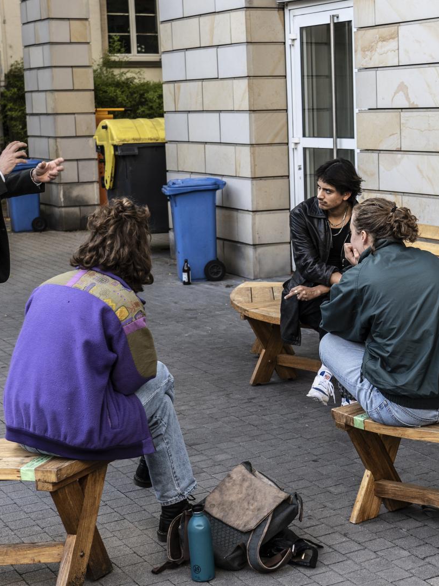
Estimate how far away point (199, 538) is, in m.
4.289
